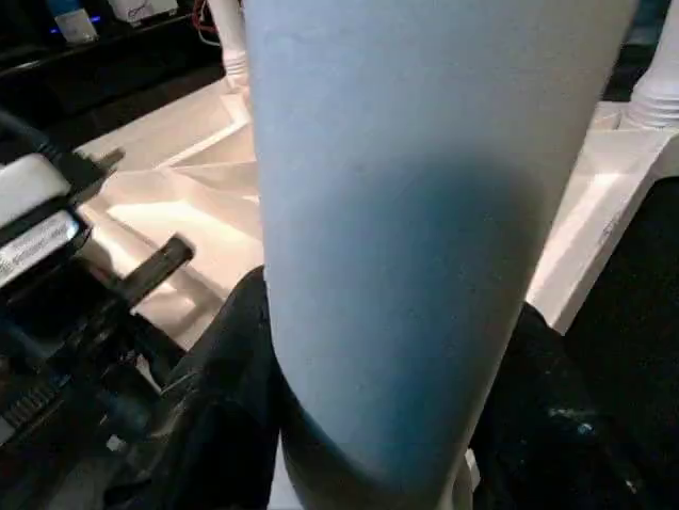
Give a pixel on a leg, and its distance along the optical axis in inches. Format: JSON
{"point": [424, 211], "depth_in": 2}

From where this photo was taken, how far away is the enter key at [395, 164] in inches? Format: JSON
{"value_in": null}

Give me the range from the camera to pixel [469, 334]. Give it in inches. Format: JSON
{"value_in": 2}

